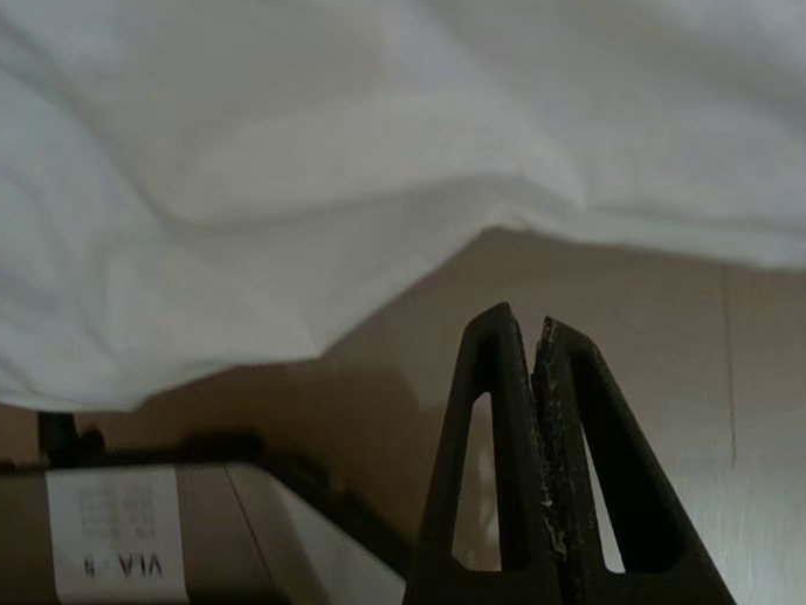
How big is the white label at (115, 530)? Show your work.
Physical span ≈ 10.0 cm
Endpoints: (113, 468), (119, 603)
Span in pixels = sqrt((119 - 113)^2 + (603 - 468)^2) = 135 px
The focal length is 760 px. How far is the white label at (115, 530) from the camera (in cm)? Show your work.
Depth = focal length * physical span / span in pixels = 760 * 10.0 / 135 = 56.3 cm
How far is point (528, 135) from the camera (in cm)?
25.4
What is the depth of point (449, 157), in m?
0.258
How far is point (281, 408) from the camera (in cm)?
76.9
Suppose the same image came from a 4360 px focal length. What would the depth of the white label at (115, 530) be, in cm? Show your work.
Depth = focal length * physical span / span in pixels = 4360 * 10.0 / 135 = 323.0 cm
